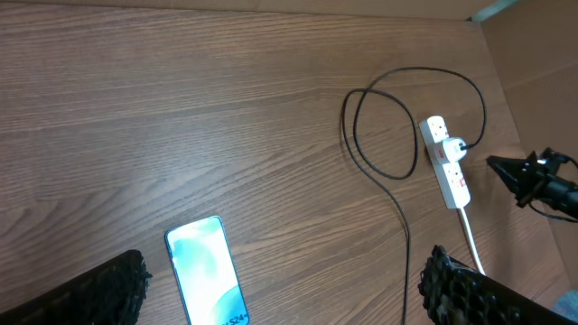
wrist frame vert delta from the gripper's centerline to the phone at (211,293): Down 26 cm.
the phone at (211,293) axial distance ahead of gripper: 20 cm.
the phone at (211,293) left-right offset from the gripper axis: Left 10 cm.
